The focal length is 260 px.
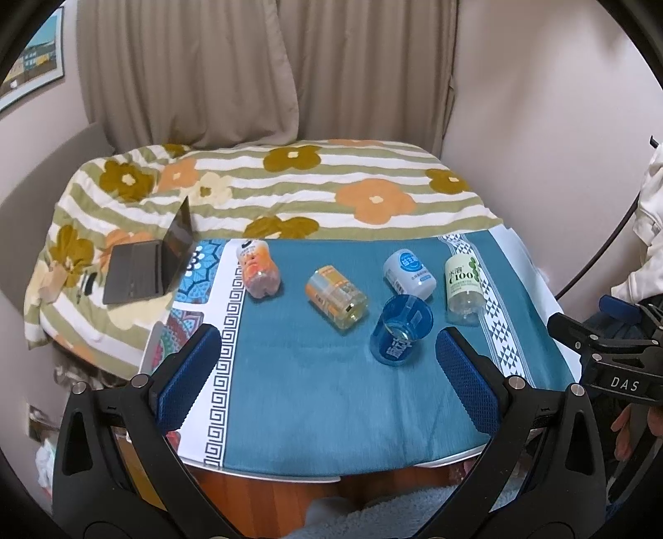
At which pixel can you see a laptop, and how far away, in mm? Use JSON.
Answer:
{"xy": [149, 265], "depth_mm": 681}

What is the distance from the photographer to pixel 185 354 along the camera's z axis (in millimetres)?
78

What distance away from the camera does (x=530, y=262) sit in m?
0.402

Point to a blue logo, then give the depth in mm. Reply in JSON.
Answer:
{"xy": [410, 261], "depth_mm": 384}

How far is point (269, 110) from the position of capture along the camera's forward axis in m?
1.174

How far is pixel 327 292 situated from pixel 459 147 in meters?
1.330

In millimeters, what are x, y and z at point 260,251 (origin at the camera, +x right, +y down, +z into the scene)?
(-111, -6, 398)

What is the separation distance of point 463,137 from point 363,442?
1.457 m

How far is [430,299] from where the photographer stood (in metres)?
0.408

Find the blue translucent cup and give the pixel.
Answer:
(401, 332)

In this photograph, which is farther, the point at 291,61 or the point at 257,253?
the point at 291,61

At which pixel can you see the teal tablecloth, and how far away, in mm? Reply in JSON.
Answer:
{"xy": [315, 399], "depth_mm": 293}

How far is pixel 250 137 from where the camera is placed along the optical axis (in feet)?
4.256

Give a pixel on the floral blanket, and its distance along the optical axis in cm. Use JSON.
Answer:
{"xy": [372, 183], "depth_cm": 99.6}

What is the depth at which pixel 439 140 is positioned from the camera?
1.372m

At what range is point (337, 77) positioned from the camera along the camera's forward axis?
3.808 ft

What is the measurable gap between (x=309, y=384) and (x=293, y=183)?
0.818 metres

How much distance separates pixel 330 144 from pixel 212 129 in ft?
2.291

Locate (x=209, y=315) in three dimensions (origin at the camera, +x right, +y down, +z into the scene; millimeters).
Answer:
(-196, 96, 371)

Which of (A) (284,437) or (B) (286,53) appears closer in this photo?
(A) (284,437)

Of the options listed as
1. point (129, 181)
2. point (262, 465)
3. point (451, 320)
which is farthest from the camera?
point (129, 181)

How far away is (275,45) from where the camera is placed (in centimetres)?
87.7
